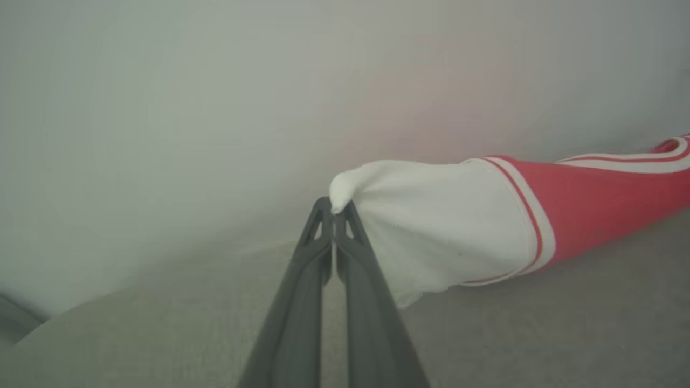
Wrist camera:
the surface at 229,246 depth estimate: 444 millimetres
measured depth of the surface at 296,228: 449 millimetres
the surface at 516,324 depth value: 181 millimetres
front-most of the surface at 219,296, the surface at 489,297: The surface at 489,297
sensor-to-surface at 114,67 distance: 289 millimetres
